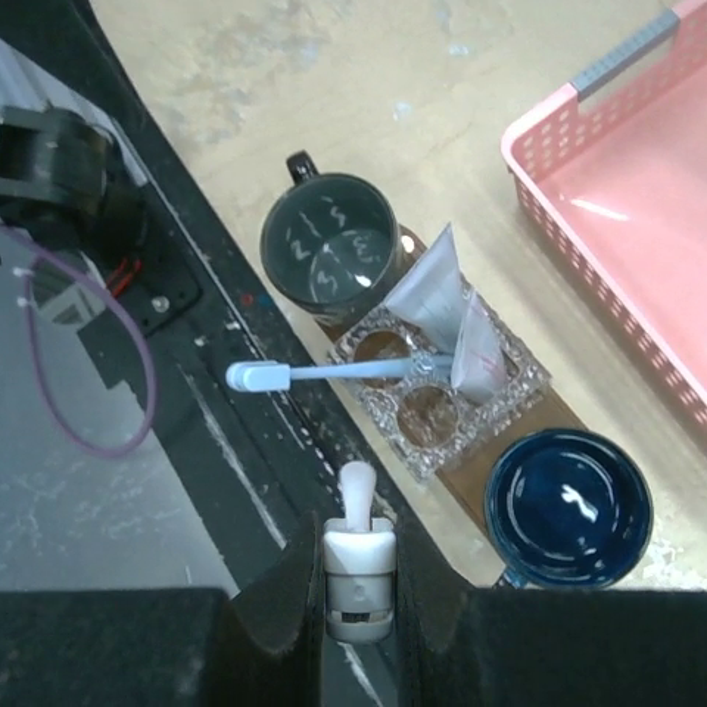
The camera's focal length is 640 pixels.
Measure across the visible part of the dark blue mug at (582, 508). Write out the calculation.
Physical size: about 8.8 cm
Opposite edges: (485, 508), (651, 508)
Size in pixels = 651 - 485 = 166 px
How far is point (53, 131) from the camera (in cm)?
44.3
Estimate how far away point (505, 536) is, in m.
0.36
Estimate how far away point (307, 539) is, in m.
0.11
